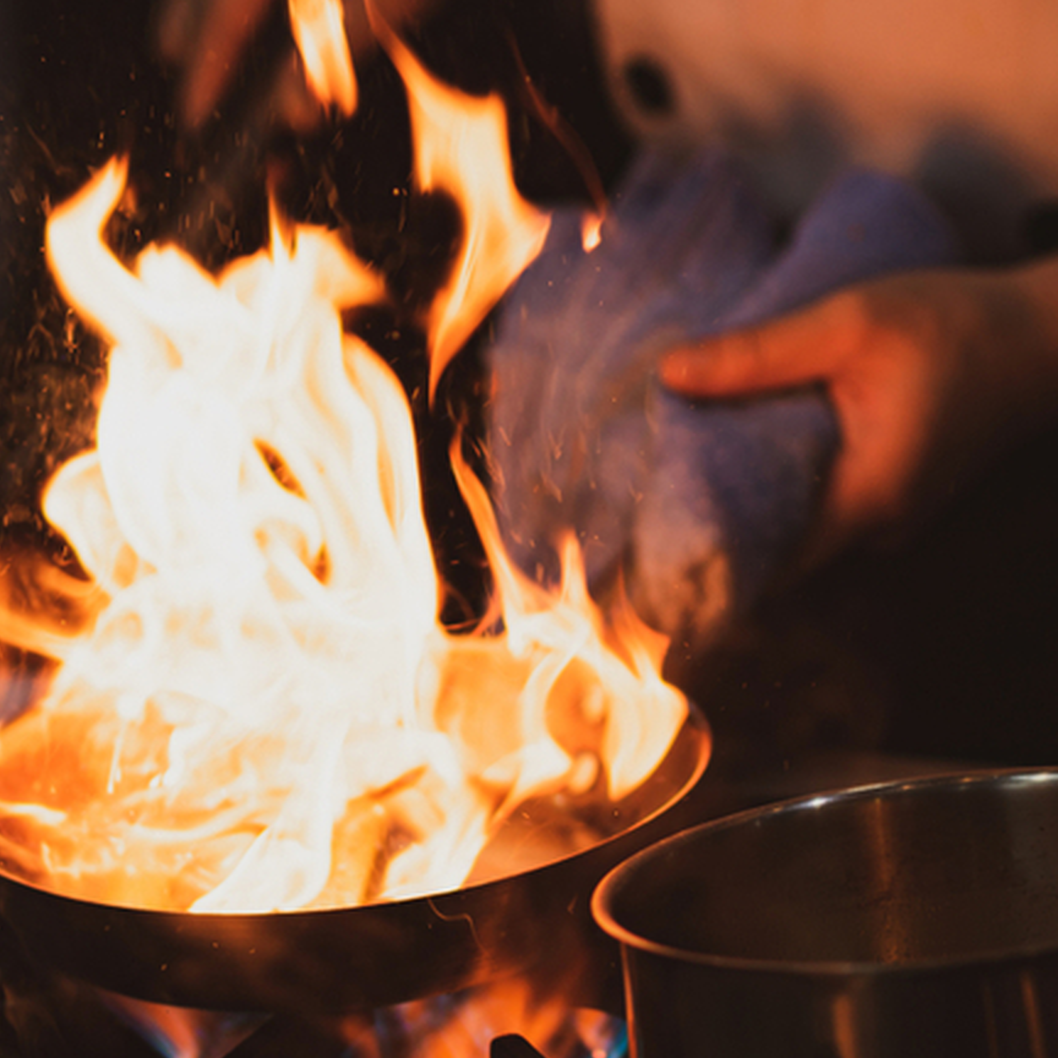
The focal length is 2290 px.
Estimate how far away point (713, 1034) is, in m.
0.605
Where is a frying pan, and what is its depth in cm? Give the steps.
Position in the image: (346, 936)
Endpoints: (37, 958), (669, 826)
Size in the image = sqrt((669 - 37)**2 + (958 - 826)**2) = 646 px
True size ~ 20.0 cm
Depth = focal length * true size / size in the image = 2290 * 20.0 / 646 = 70.9 cm
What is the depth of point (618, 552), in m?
1.012
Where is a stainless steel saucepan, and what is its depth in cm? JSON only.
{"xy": [971, 990], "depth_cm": 57.6}
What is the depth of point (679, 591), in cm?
99.5
